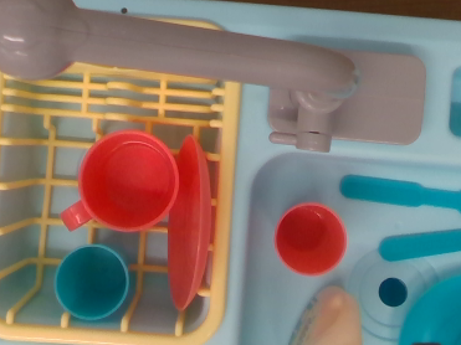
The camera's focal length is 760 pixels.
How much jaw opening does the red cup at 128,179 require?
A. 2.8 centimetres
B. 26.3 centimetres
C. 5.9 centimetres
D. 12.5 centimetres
C.
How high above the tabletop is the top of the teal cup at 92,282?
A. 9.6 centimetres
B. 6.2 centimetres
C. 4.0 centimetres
A.
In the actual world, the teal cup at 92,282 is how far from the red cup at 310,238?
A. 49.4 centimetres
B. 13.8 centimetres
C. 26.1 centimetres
B.
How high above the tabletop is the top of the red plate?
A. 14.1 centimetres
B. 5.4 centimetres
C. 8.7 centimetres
A.
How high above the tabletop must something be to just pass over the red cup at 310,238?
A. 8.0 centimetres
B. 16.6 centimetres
A.
